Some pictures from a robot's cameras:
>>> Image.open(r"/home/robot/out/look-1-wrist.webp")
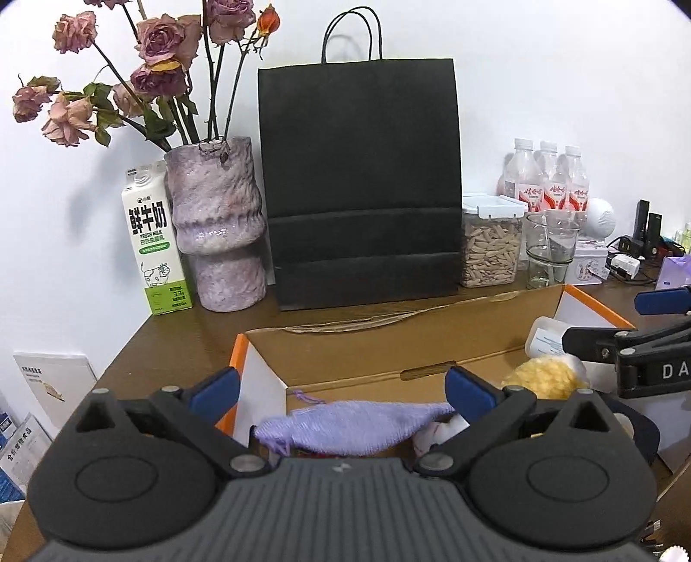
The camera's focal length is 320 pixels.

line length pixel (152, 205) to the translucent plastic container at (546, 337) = 20 in
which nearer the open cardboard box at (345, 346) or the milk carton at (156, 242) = The open cardboard box
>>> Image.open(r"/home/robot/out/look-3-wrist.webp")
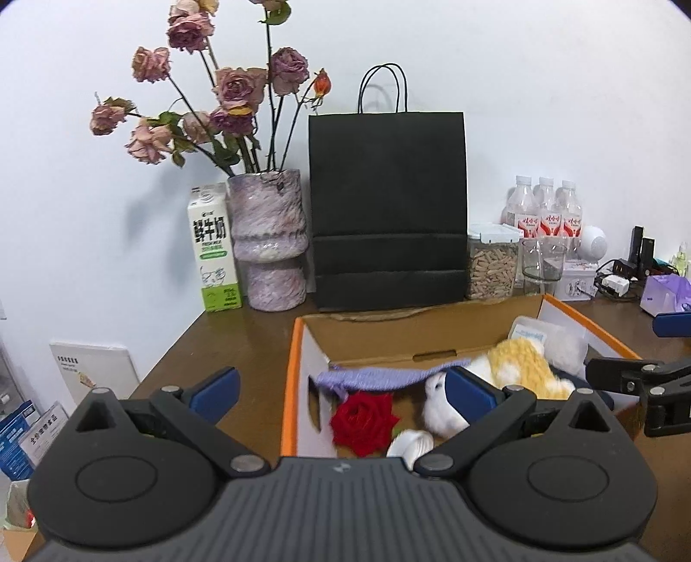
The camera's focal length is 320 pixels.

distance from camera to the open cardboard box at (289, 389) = 9 in
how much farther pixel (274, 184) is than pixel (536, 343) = 10 in
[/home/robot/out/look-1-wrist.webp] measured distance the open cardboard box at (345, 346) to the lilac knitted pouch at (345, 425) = 4 in
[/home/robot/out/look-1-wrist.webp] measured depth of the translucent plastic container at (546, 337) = 9 in
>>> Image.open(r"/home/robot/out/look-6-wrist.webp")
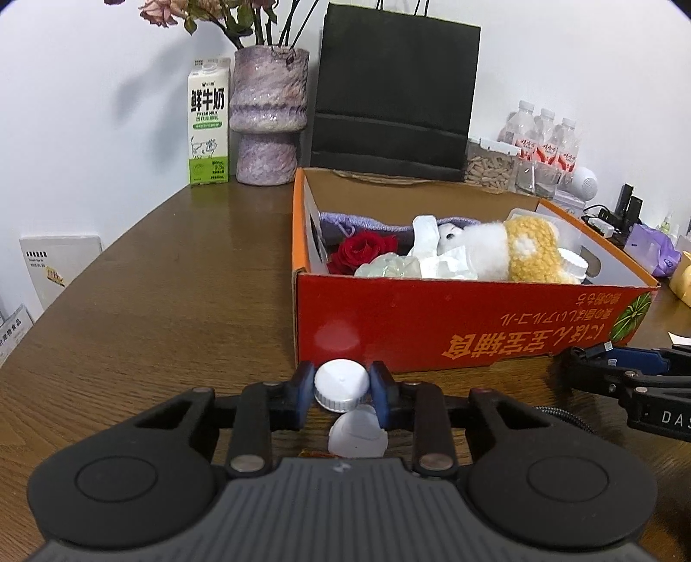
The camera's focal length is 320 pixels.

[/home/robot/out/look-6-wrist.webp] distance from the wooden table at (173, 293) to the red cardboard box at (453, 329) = 9 in
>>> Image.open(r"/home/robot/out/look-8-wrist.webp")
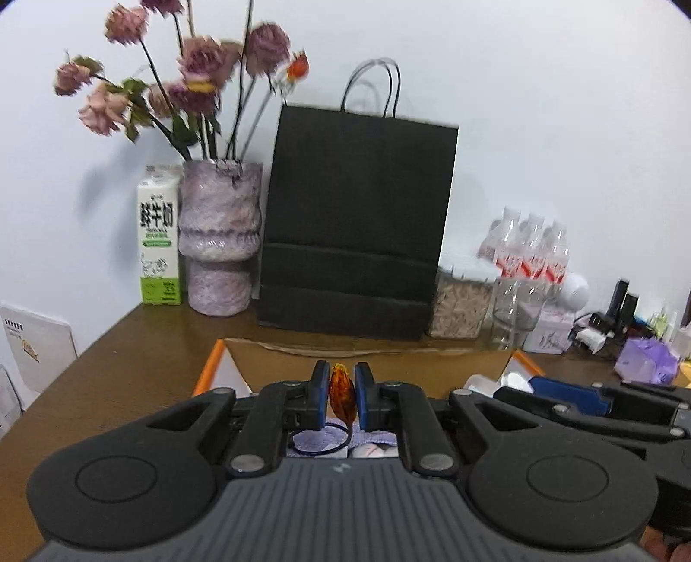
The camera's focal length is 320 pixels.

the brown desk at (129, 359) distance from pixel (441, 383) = 15 in
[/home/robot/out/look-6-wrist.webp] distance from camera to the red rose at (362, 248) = 10 in
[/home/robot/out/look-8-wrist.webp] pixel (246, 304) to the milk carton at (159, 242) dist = 7 in
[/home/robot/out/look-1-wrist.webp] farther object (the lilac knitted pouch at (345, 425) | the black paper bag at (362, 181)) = The black paper bag
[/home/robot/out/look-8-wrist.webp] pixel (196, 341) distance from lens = 16 in
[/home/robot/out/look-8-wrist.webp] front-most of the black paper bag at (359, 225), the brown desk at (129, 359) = The brown desk
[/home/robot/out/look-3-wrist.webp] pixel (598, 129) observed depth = 20 in
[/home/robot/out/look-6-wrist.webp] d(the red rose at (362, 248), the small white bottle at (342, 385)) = 5 in
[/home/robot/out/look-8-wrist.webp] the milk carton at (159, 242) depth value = 18 in
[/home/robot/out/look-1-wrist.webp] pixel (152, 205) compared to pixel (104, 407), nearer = Pixel (104, 407)
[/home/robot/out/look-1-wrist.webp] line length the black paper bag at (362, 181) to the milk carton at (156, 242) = 12 in
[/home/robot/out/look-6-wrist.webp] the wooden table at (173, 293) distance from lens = 10 in
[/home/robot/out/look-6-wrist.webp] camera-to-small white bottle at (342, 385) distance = 5 in
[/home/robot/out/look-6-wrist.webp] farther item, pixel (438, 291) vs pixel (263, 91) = Pixel (263, 91)
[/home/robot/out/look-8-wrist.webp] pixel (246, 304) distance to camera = 20 in
